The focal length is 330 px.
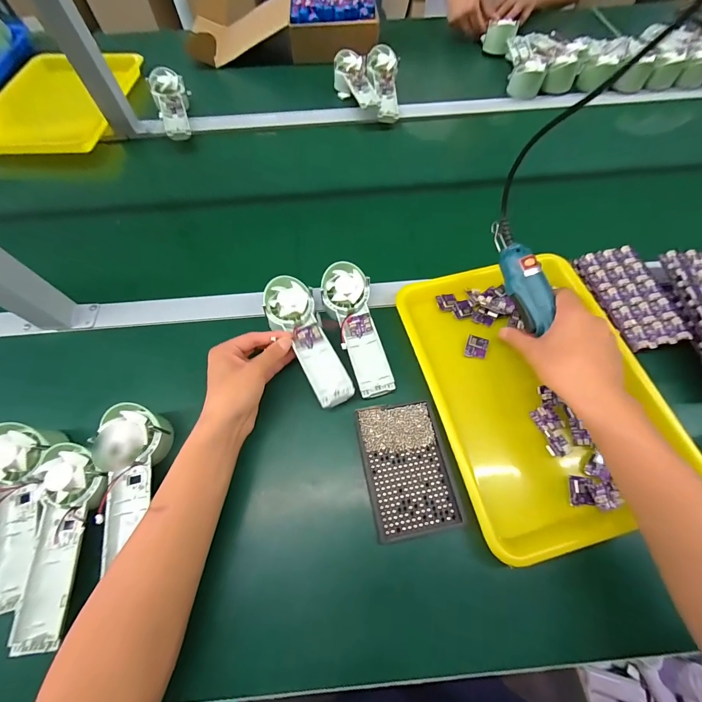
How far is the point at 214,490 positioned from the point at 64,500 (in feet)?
0.522

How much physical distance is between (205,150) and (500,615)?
0.896 m

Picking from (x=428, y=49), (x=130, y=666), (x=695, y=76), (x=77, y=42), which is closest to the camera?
(x=130, y=666)

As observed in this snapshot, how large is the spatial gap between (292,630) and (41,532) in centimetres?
26.7

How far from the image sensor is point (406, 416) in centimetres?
38.3

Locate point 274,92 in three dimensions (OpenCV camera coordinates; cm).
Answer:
(-18.6, -63.2, 81.1)

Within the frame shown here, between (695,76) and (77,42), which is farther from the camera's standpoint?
(695,76)

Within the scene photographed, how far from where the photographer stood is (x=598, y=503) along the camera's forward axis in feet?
1.133

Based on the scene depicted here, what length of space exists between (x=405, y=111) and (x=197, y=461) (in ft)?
2.292

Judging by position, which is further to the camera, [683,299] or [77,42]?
[77,42]

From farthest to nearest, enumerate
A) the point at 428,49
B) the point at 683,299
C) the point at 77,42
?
the point at 428,49, the point at 77,42, the point at 683,299

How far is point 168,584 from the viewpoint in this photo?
28.1cm

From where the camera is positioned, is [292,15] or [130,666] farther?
[292,15]

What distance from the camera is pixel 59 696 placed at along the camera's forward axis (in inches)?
8.94

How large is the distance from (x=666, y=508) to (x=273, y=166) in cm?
82.7

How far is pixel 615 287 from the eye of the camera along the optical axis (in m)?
0.433

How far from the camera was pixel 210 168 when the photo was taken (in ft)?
2.335

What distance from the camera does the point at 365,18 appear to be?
71.6 cm

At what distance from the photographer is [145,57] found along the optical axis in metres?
0.727

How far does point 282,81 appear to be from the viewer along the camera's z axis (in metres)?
0.803

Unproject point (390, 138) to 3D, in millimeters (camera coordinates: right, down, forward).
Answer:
(78, -428, 667)

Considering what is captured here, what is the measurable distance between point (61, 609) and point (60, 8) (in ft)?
2.534

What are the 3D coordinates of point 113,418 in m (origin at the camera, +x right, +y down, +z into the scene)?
(-0.262, 0.075, 0.366)
